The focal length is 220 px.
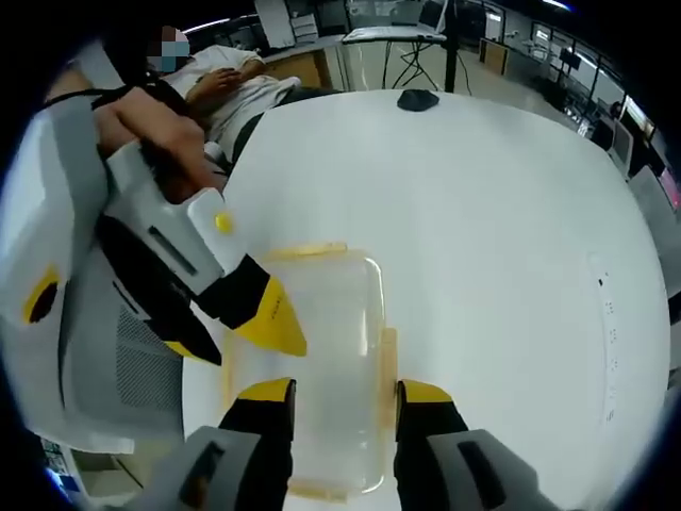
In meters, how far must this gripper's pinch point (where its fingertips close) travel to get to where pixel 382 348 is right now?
0.07

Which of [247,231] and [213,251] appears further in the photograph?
[247,231]

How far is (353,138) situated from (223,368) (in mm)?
370

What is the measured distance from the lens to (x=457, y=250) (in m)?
0.22

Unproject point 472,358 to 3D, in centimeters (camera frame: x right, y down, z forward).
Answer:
(12.3, 8.2, 17.3)

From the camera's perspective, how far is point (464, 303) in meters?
0.20

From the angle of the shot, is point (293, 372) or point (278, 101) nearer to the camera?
point (293, 372)

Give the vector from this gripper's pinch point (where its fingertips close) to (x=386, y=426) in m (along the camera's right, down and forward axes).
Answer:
(0.029, 0.084, 0.036)

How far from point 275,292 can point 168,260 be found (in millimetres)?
53

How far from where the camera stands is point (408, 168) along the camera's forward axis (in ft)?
0.90

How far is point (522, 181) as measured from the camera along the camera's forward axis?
0.24 meters

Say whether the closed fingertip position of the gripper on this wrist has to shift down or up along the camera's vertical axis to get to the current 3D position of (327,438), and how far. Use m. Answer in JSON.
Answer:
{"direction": "down", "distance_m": 0.100}

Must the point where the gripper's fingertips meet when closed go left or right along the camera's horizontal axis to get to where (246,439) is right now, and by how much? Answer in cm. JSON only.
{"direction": "left", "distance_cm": 3.9}

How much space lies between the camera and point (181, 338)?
0.11 metres

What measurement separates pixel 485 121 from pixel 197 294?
1.707 feet

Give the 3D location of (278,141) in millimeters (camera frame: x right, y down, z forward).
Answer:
(-118, -240, 353)

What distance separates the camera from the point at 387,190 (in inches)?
10.35

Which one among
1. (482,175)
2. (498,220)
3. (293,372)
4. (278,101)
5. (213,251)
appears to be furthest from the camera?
(278,101)

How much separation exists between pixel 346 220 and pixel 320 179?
0.272 ft

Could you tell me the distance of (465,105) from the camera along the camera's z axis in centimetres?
33.8

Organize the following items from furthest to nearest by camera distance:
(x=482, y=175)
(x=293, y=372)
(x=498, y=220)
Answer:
(x=482, y=175), (x=498, y=220), (x=293, y=372)

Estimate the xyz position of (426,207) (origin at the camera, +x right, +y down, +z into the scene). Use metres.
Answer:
(0.099, -0.075, 0.245)

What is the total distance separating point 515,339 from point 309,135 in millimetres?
422

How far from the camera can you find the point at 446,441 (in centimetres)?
4.7

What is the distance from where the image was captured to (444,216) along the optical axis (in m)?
0.24

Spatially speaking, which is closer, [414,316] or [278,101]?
[414,316]

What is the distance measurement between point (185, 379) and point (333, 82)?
2007 millimetres
